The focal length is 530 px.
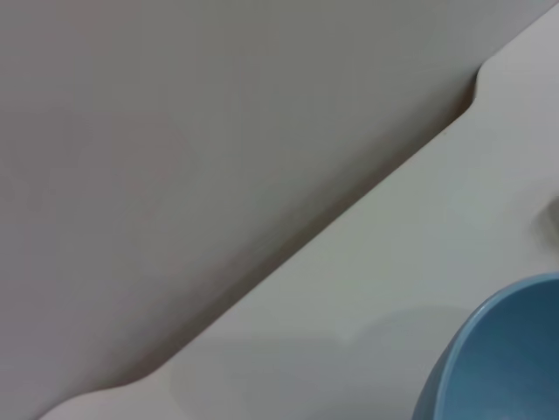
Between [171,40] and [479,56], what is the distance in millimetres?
307

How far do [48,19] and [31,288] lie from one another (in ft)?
0.42

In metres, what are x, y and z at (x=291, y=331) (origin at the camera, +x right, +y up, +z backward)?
(0.011, -0.074, -0.332)

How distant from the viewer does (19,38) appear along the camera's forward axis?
0.18m

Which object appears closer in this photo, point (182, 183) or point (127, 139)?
point (127, 139)

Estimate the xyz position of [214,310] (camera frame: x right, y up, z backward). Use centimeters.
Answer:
(-4.3, -7.1, -38.7)

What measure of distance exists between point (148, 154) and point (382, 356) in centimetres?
17.9

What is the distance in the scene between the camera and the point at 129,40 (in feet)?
0.69

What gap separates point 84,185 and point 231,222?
0.383 feet

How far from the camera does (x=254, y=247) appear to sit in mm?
375

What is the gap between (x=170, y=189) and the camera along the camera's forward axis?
279 mm

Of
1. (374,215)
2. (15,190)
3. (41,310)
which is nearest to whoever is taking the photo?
(15,190)

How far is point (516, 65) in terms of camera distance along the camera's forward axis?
1.469ft

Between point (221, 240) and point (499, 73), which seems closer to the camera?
point (221, 240)

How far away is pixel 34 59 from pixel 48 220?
0.252 ft

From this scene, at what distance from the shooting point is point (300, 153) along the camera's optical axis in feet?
1.13

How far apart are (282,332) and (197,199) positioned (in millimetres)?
101

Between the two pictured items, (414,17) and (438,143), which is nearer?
(414,17)

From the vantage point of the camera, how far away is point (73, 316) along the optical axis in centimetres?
28.8

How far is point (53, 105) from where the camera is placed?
0.668ft

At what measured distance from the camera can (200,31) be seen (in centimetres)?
22.9

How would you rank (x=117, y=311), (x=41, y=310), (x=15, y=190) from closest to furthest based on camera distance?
(x=15, y=190)
(x=41, y=310)
(x=117, y=311)

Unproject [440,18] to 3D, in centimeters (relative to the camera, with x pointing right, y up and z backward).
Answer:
(11.2, 13.0, -36.2)
